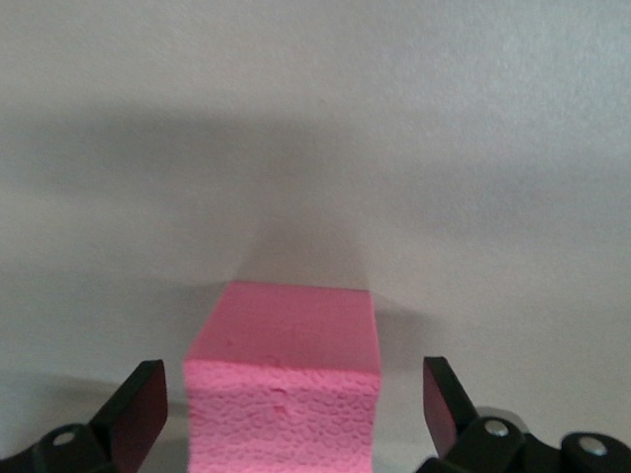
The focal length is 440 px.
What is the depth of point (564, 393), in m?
0.187
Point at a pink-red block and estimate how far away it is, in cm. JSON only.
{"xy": [283, 386], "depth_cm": 12.6}
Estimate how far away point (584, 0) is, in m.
0.152
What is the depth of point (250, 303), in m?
0.164
